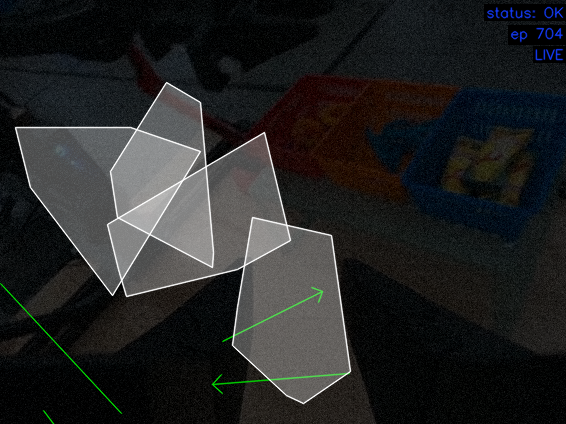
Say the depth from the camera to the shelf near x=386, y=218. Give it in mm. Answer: 421mm
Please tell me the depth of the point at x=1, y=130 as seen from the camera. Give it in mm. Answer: 500mm
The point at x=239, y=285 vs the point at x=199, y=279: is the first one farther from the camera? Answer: no
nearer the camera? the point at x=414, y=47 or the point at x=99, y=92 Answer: the point at x=414, y=47
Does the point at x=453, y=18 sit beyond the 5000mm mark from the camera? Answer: no
